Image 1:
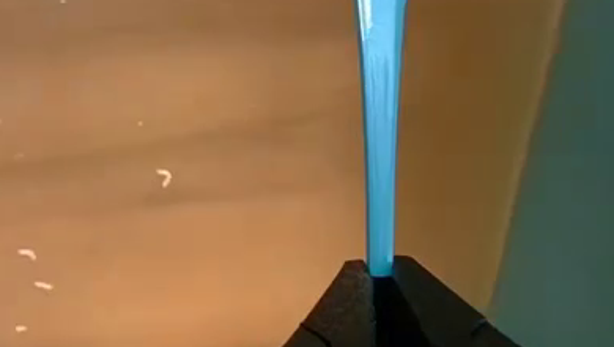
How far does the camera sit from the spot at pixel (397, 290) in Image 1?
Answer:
8.6 centimetres.
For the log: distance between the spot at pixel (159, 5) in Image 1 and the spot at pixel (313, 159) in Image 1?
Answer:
7.8 centimetres.
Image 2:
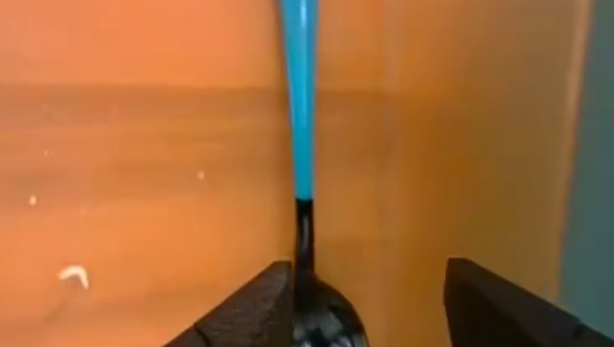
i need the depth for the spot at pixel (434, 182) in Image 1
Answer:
21.9 centimetres.
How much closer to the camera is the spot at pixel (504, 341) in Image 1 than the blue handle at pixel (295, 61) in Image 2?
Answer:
7.2 centimetres.
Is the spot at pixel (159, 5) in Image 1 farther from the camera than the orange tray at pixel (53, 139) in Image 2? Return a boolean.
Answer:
True
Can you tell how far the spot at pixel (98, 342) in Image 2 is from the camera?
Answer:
14.5 centimetres.
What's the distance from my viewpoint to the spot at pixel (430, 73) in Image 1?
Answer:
19.6 centimetres.
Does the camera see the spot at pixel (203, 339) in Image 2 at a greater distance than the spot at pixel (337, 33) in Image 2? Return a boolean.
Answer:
False
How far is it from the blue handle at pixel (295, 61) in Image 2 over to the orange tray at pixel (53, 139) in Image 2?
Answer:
6.5 centimetres.
